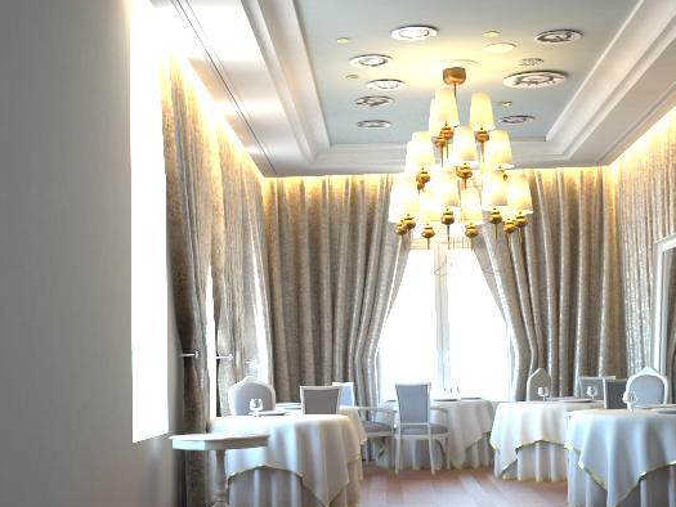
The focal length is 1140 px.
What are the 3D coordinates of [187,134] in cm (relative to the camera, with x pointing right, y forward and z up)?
(-137, 1037, 109)

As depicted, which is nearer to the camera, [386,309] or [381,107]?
[381,107]

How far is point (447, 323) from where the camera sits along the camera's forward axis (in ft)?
54.6

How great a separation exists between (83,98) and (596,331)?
1065cm

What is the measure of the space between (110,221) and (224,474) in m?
2.49

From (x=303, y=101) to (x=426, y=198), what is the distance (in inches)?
74.3

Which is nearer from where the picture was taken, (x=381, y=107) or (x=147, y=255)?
(x=147, y=255)

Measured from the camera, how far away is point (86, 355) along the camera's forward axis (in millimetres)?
7280

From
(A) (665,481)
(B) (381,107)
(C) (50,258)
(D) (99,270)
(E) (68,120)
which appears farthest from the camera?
(B) (381,107)

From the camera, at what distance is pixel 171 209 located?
1011 cm

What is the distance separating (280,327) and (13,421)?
1046 centimetres

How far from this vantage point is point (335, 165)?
15.8 metres

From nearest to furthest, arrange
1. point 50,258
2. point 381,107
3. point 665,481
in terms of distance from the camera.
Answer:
point 50,258 → point 665,481 → point 381,107

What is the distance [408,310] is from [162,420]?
13554mm

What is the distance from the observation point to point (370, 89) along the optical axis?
12.5 metres

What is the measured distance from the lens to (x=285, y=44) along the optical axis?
34.3 feet

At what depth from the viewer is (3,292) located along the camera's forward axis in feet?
18.7

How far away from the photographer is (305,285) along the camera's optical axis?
16.3m

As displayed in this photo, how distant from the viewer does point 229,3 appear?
8.64 meters

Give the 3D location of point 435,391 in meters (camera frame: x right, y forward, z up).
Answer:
(1.96, 22.95, -2.77)

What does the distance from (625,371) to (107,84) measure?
10399mm

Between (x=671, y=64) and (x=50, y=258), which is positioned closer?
(x=50, y=258)

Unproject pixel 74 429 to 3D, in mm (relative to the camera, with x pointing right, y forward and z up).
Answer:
(-1609, 6935, -1070)
